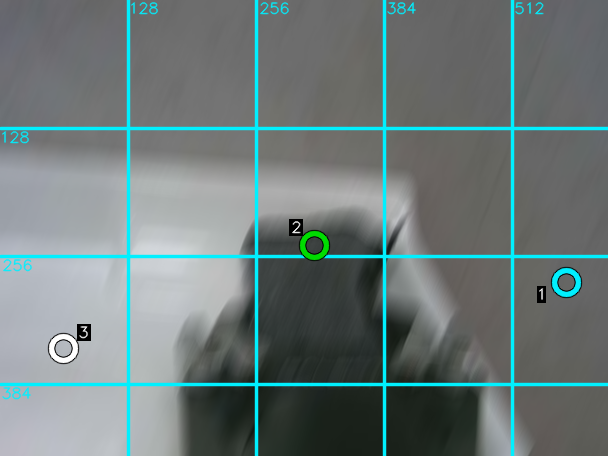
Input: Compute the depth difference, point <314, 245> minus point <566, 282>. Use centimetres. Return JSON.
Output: {"value_cm": -13.0}
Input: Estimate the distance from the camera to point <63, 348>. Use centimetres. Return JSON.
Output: {"value_cm": 21.9}
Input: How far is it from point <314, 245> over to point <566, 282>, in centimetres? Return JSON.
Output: {"value_cm": 28.4}
